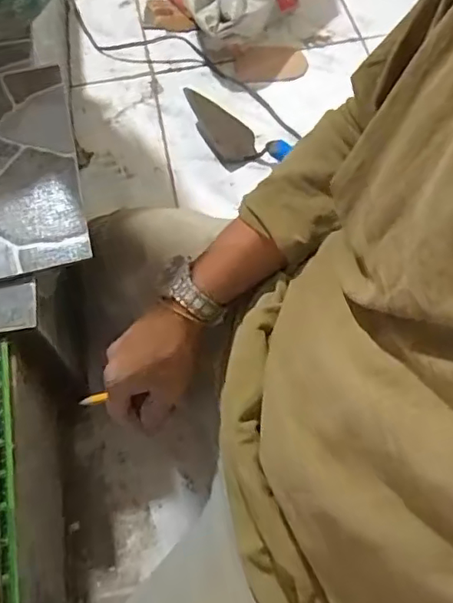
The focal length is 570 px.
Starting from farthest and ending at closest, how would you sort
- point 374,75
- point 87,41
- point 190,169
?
point 87,41
point 190,169
point 374,75

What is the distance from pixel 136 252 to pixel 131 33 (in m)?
0.573

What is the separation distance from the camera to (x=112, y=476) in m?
0.748

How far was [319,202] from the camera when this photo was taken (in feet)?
1.443

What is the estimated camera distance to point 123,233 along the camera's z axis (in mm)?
632

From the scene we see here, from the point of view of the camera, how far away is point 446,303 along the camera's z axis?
23.8 centimetres

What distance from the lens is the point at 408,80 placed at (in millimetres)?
265

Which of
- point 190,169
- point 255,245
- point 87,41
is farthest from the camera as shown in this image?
point 87,41

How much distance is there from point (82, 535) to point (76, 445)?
9.8 centimetres

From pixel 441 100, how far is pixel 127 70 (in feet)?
2.783

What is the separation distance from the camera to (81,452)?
2.444 feet

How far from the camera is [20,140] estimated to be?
23.75 inches

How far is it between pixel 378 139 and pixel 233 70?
740 millimetres

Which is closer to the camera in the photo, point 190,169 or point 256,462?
point 256,462

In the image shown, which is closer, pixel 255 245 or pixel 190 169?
pixel 255 245

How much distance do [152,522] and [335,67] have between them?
0.773 meters

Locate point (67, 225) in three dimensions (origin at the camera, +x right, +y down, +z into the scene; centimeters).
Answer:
(-16.6, -8.2, 57.2)

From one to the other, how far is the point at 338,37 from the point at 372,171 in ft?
2.693

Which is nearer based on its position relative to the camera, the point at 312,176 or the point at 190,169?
the point at 312,176

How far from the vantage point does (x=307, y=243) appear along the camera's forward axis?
43.8 cm

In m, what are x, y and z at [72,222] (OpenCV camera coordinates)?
(-0.161, -0.085, 0.574)

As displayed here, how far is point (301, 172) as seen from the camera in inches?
17.37

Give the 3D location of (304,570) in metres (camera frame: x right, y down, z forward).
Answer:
(0.048, 0.167, 0.410)
